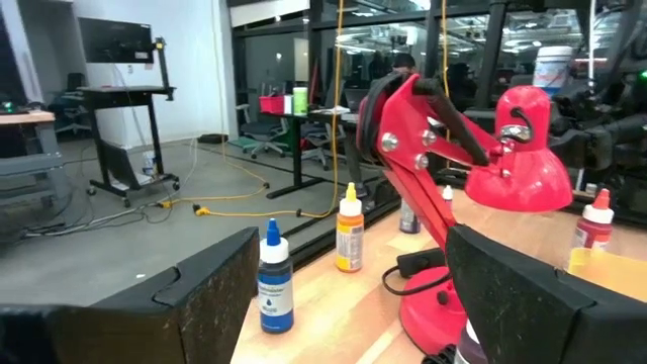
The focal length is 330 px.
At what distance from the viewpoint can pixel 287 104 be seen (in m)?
2.400

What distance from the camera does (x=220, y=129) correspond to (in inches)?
171.43

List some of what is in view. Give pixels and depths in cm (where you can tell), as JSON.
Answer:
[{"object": "orange bottle", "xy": [348, 236], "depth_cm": 42.5}, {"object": "blue bottle", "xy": [273, 281]}]

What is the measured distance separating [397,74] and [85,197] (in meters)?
3.578

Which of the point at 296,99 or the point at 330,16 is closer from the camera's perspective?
the point at 296,99

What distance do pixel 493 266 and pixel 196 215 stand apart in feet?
9.170

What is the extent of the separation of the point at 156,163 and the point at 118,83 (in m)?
0.841

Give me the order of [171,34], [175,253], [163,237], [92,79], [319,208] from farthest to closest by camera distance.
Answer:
[171,34] → [92,79] → [319,208] → [163,237] → [175,253]

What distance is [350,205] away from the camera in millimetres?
421

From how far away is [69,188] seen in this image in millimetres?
2661

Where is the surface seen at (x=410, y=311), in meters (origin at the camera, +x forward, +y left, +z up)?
(0.337, -0.087, -0.131)

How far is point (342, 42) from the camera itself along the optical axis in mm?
3479

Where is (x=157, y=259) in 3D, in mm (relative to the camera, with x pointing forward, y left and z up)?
(2039, 1060, -465)

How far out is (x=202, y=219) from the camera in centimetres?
258.0

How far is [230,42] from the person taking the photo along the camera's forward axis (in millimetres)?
4194

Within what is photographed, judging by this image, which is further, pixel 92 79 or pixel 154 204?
pixel 92 79

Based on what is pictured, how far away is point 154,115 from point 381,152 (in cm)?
326.7

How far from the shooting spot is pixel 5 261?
2.006 metres
